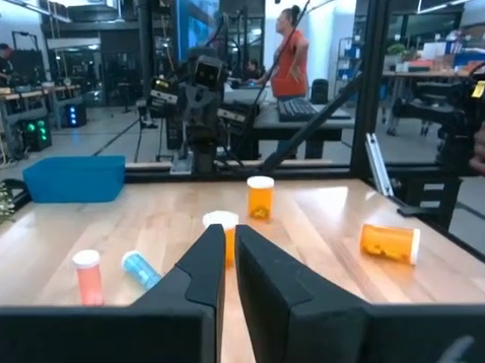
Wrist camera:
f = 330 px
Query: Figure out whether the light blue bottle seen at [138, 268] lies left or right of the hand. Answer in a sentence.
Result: The light blue bottle seen at [138, 268] is positioned to the gripper's left.
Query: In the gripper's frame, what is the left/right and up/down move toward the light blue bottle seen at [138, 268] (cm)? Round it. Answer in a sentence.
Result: In the gripper's own frame, pointing the fingers straight at the light blue bottle seen at [138, 268] calls for a shift of 9 cm to the left and 18 cm down.
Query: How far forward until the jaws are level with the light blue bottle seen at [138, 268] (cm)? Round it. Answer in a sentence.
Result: In the pointing direction, the distance still to close between the jaws and the light blue bottle seen at [138, 268] is 24 cm.
